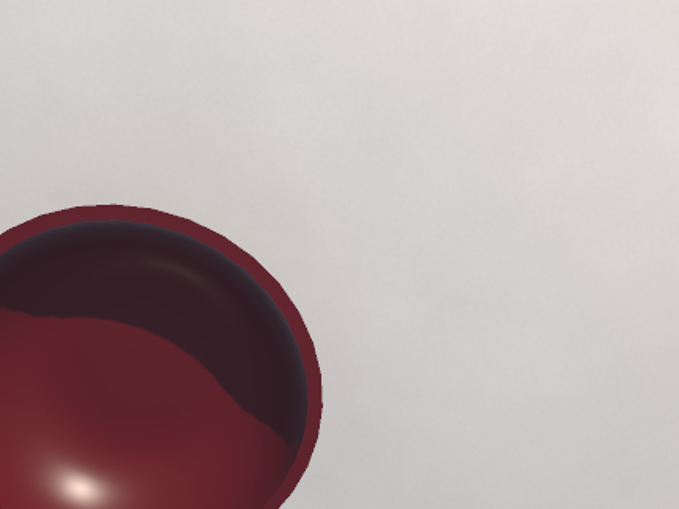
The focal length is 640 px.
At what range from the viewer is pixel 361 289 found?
0.15 metres

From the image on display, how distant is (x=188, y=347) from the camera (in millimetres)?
144

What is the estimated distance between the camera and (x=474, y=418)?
15.9cm

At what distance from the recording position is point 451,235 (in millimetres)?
146

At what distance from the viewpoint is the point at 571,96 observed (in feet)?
0.46

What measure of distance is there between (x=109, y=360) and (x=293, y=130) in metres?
0.07

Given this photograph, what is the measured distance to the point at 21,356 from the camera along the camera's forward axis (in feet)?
0.46

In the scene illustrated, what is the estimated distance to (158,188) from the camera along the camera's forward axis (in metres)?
0.14

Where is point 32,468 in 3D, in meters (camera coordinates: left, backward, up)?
(0.070, -0.140, -0.049)

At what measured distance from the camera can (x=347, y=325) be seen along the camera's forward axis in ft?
0.49

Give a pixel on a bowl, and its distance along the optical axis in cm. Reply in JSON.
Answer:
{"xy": [122, 378], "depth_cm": 14.5}

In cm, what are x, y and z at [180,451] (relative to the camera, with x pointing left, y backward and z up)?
(3.8, -15.0, -4.7)

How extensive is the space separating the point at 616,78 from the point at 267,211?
79 mm
